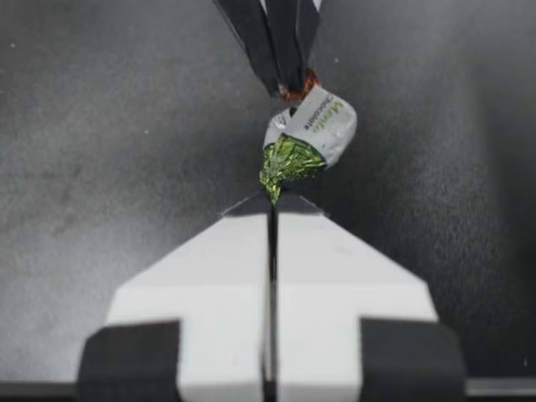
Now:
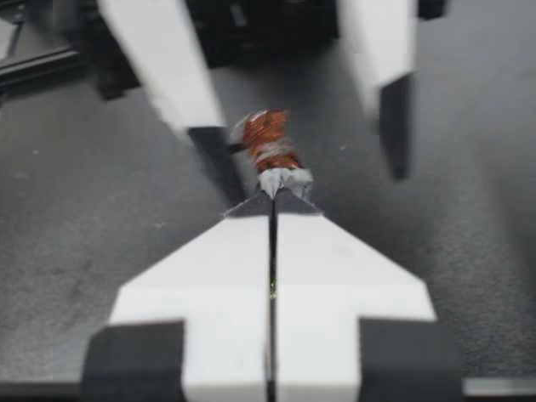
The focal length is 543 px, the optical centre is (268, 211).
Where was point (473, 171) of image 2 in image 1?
[464, 92]
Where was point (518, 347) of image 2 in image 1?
[488, 267]
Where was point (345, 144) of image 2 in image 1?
[339, 55]
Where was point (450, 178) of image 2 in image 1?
[441, 99]
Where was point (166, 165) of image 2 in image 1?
[153, 67]
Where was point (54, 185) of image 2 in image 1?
[37, 83]
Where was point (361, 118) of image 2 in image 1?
[356, 27]
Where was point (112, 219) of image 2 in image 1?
[100, 123]
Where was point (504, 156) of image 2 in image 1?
[496, 78]
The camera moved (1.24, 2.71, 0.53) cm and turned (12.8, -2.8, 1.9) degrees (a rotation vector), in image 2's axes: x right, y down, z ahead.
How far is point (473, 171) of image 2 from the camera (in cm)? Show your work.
Match in image 1: (464, 92)
Lens distortion: small
Without the rotation = (464, 92) rotated by (-12.8, 2.8, -1.9) degrees = (487, 207)
Parallax in y = 207 - 171 = 36 px
Pixels from centre = 207 - 211 = -4 px
Depth = (focal length * move down - pixels from centre * move ahead) / parallax = (543 * 2.71 - (-4) * 0.53) / 36 = (1471.53 - (-2.12)) / 36 = 1473.65 / 36 = 40.9 cm
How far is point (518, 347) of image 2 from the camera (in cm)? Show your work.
Match in image 1: (488, 267)
Lens distortion: small
Without the rotation = (488, 267) rotated by (-12.8, 2.8, -1.9) degrees = (535, 389)
Parallax in y = 389 - 347 = 42 px
Pixels from centre = 389 - 211 = 178 px
Depth = (focal length * move down - pixels from centre * move ahead) / parallax = (543 * 2.71 - 178 * 0.53) / 42 = (1471.53 - 94.34) / 42 = 1377.19 / 42 = 32.8 cm
